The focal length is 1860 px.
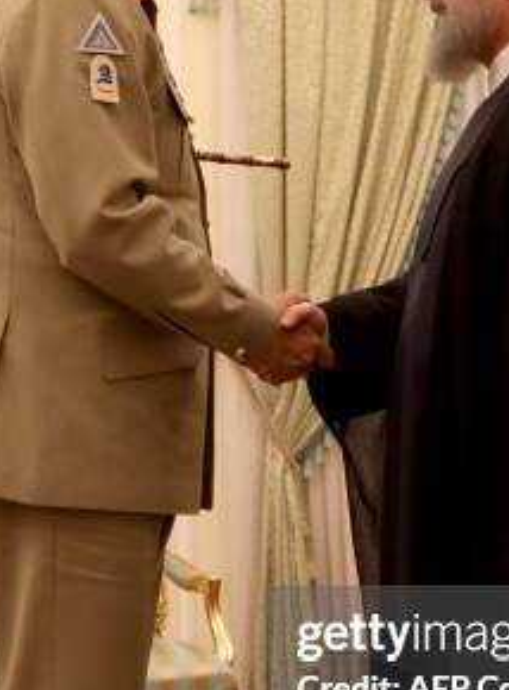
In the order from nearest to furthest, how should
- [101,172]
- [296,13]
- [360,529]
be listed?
[101,172]
[360,529]
[296,13]

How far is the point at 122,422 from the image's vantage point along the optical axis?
8.44ft

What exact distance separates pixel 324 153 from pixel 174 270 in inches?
175

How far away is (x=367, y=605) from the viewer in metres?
2.85

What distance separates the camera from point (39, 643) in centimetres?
255

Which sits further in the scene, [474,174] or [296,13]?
[296,13]

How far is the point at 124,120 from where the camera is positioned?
2546mm

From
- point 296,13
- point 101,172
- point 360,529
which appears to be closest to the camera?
point 101,172

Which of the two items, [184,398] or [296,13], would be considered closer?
[184,398]

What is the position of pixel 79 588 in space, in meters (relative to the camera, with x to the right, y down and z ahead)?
(-0.24, 0.34, 2.56)

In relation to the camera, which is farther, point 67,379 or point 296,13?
point 296,13

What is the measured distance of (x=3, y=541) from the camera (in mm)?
2611

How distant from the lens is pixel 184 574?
5569 millimetres

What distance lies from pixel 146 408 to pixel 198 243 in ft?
0.89

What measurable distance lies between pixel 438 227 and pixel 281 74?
13.8ft

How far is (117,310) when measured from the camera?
2589 mm

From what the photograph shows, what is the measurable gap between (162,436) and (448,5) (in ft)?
2.76

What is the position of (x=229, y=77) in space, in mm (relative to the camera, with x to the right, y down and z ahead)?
(-91, -986, 6910)

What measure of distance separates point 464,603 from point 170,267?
0.64 metres

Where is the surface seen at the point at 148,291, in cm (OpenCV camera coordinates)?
(-14, -7, 252)

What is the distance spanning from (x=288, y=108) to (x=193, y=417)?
432 centimetres

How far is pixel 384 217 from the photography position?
6954 mm

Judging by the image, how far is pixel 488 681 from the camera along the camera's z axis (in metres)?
2.65
